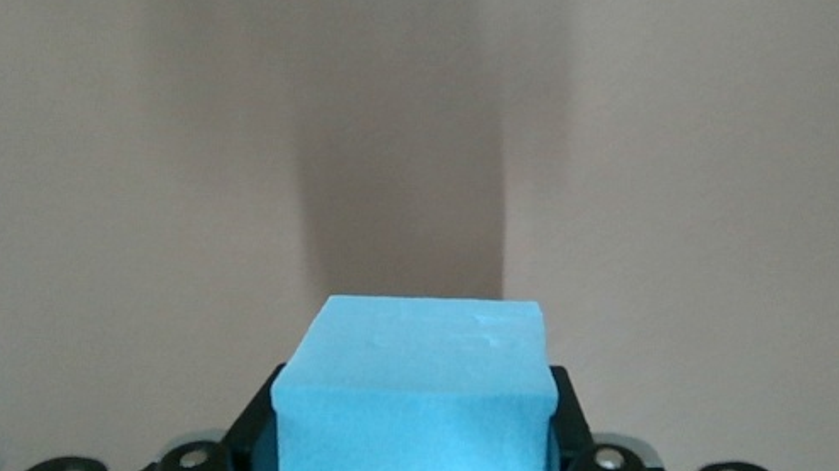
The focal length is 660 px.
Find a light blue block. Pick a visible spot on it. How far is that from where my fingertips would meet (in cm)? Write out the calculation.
Where the fingertips would meet: at (420, 421), depth ≈ 16.4 cm
Light blue block: at (416, 404), depth ≈ 12.8 cm
Ahead = object depth - fingertip depth = 12.8 - 16.4 = -3.6 cm
Right of the fingertips ≈ 0.1 cm
Down from the fingertips ≈ -1.7 cm
Total distance = sqrt(ahead^2 + right^2 + down^2) = sqrt((-3.6)^2 + 0.1^2 + (-1.7)^2) = 4.0 cm
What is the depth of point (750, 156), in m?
0.226
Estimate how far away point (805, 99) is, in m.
0.224
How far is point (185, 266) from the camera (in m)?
0.237
